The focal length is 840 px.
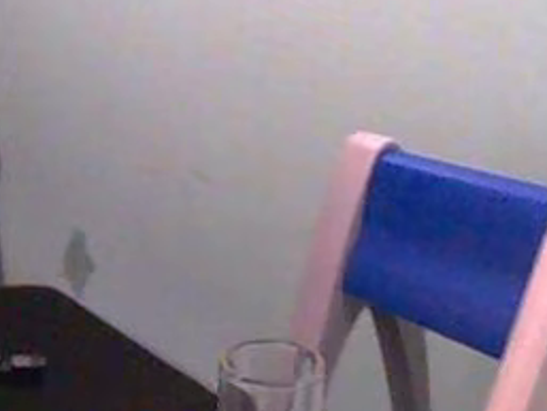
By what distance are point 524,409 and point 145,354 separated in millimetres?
527

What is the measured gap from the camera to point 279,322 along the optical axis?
0.63m

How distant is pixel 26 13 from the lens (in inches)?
33.89

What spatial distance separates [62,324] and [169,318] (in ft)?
0.45

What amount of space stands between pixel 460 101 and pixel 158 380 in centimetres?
37.9

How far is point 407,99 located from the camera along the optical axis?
0.51 metres

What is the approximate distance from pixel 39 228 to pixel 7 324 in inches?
5.59

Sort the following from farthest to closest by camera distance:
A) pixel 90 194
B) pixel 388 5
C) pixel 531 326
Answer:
pixel 90 194 > pixel 388 5 > pixel 531 326

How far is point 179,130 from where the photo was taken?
691mm

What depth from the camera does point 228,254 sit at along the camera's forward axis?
66.7 centimetres

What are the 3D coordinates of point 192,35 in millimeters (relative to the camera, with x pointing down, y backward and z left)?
(-132, -656, 64)

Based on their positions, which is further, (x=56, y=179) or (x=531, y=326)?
(x=56, y=179)

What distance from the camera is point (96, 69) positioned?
776mm

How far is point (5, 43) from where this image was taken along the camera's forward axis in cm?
91.2

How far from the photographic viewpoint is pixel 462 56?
1.540ft

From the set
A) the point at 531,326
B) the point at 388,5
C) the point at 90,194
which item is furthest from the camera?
the point at 90,194

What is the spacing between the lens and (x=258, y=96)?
60.8 centimetres

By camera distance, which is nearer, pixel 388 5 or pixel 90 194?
pixel 388 5

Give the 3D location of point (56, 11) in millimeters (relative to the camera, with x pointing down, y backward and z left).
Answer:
(-189, -813, 212)

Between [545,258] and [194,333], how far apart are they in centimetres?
47.6

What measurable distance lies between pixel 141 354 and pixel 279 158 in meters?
0.27

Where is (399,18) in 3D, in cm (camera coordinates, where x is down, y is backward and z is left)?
(-10.9, -49.9, -7.2)
